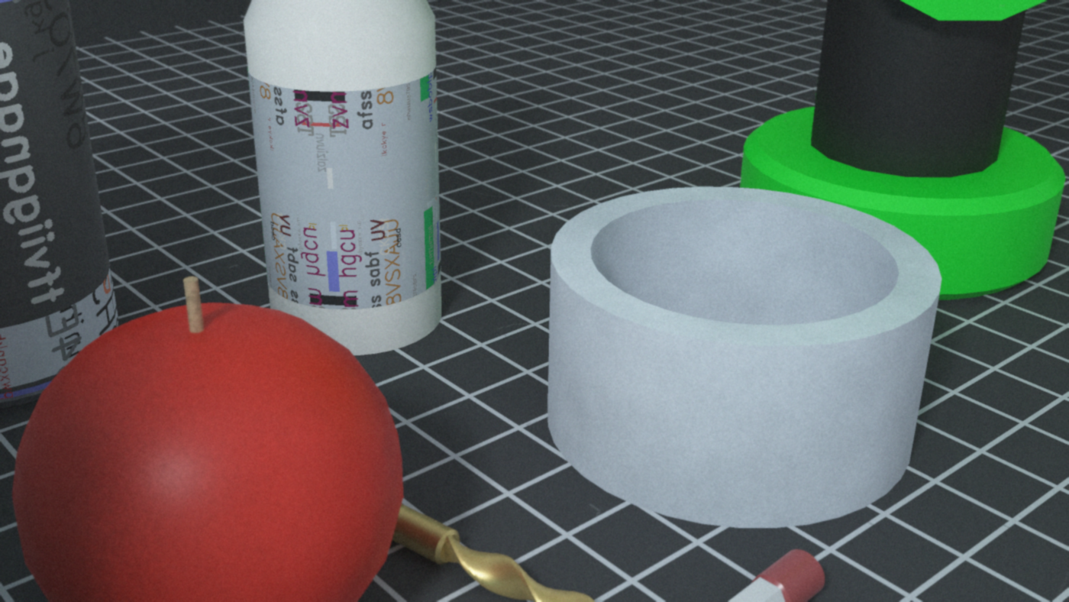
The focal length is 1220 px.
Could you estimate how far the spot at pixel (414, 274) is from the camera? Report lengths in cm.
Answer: 35.3 cm
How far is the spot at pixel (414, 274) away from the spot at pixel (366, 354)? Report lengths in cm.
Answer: 2.7 cm
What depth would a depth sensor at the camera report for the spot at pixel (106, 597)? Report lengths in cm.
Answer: 20.7 cm
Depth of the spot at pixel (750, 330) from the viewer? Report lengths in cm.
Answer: 26.8 cm
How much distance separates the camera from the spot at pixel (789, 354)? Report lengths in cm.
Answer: 26.3 cm
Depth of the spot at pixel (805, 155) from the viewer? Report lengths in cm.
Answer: 41.2 cm
